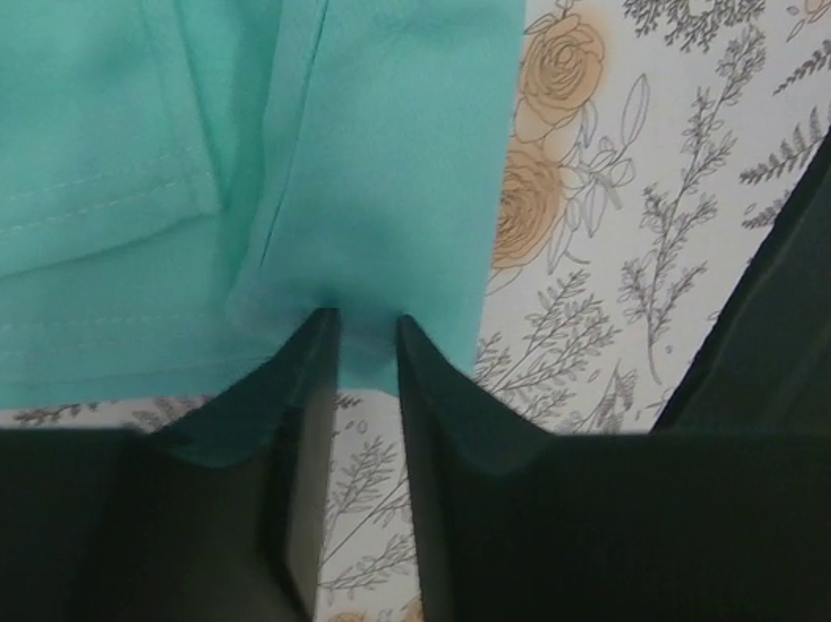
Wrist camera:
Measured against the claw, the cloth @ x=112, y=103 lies left.
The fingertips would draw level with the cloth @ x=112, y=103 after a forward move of 0.026 metres.
